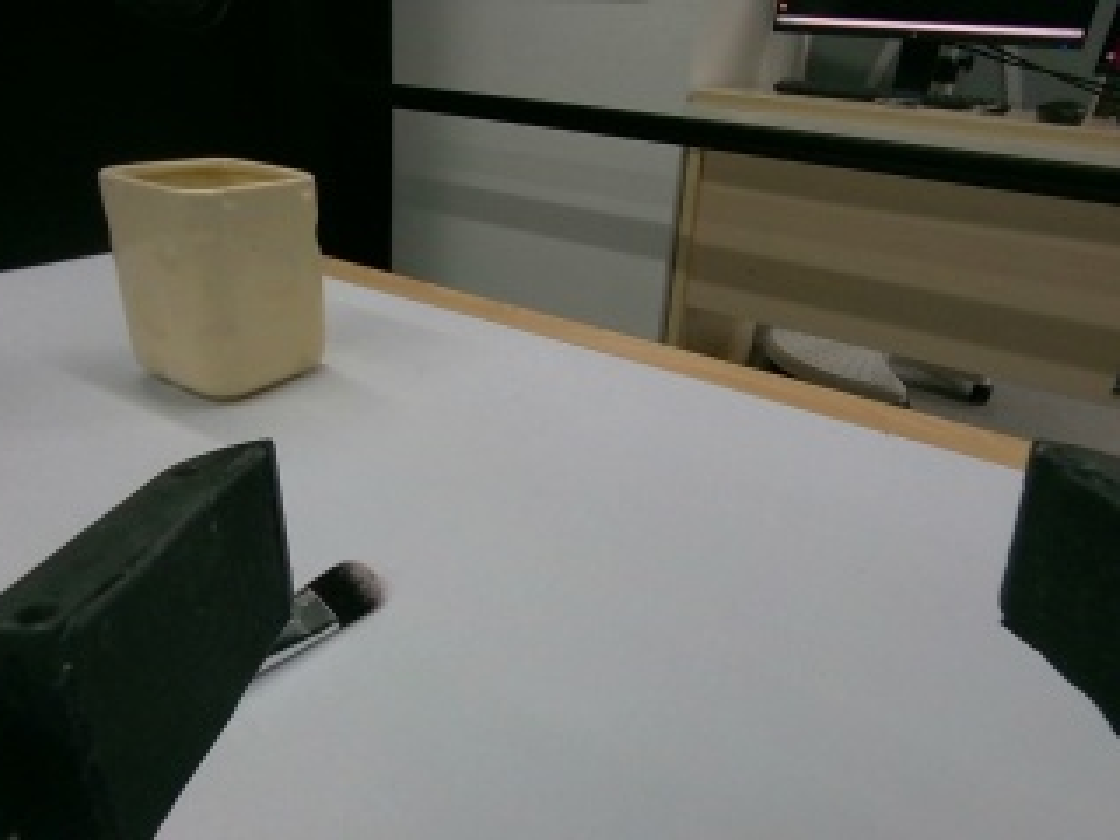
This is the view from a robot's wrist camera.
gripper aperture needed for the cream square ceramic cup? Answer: Around 10.0 cm.
